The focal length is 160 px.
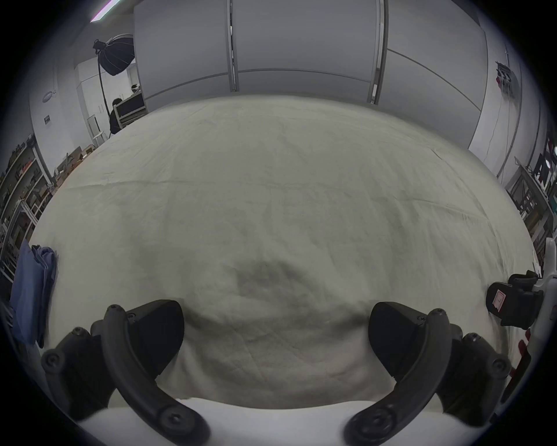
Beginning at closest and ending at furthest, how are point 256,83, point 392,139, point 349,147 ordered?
1. point 349,147
2. point 392,139
3. point 256,83

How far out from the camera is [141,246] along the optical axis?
0.314 ft

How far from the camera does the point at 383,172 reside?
0.15 m

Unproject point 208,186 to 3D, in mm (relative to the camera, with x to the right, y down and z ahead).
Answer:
(-61, -32, 132)

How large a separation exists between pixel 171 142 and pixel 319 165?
227 mm

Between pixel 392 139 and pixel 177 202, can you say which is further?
pixel 392 139

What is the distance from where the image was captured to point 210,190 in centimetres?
12.9

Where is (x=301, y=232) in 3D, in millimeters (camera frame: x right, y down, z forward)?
(15, 6, 105)

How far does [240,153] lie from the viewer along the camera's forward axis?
16.6cm

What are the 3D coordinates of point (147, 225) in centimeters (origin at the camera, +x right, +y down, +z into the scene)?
(-10.7, 0.2, 10.7)

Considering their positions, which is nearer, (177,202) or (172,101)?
(177,202)

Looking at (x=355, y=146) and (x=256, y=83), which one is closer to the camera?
(x=355, y=146)

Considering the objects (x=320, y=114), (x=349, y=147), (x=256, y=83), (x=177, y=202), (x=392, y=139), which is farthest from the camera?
(x=256, y=83)

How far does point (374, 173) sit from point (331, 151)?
55 millimetres

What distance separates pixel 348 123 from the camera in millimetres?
250

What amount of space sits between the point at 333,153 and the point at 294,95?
454 mm

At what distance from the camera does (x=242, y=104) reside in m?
0.34

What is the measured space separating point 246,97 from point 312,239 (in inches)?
21.46

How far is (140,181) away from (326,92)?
1231 millimetres

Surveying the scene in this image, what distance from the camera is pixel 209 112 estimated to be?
0.996 ft

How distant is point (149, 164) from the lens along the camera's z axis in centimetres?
16.6

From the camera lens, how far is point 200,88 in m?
0.90

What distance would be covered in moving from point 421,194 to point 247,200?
180mm
